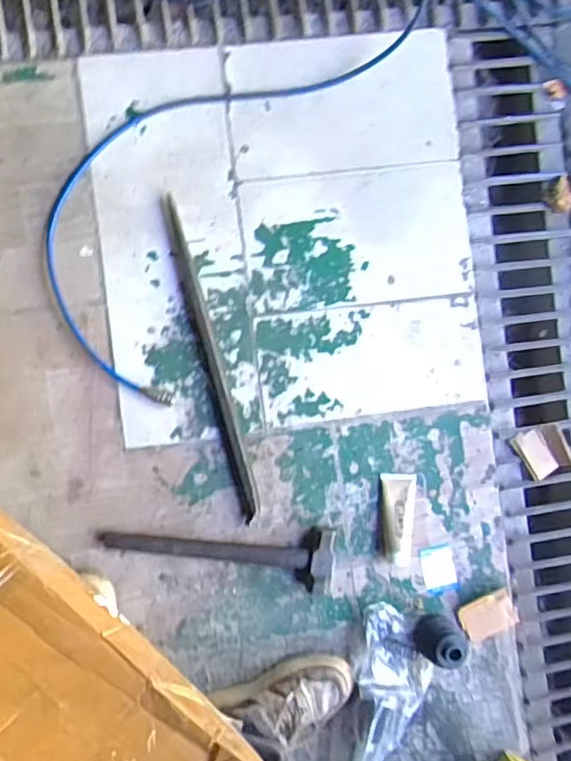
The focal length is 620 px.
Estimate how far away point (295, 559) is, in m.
1.01
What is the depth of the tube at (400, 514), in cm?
106.2
